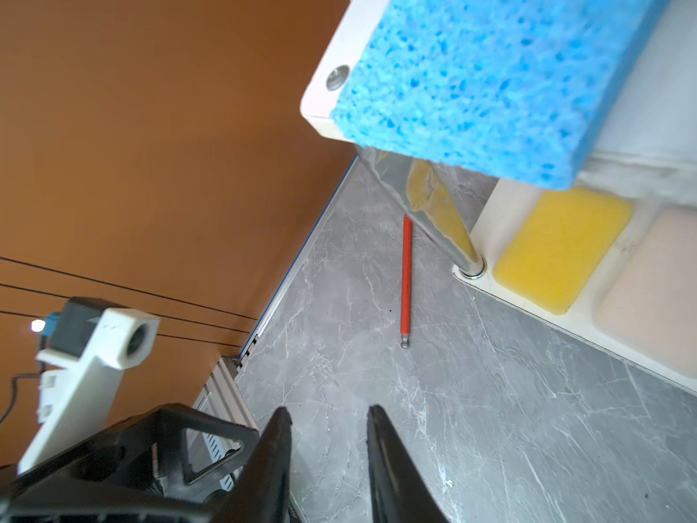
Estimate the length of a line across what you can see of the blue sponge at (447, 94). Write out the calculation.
Physical size ≈ 7.4 cm
Endpoints: (340, 94), (617, 94)
Apparent size = 617 - 340 = 277 px
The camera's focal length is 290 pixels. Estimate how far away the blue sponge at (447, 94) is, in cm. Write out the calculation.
Distance from the camera = focal length · physical size / apparent size = 290 · 7.4 / 277 = 7.7 cm
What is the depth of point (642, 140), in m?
0.06
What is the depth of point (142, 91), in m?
0.40
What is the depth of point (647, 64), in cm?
6.1
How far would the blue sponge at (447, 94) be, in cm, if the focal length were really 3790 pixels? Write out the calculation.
Distance from the camera = focal length · physical size / apparent size = 3790 · 7.4 / 277 = 101.2 cm
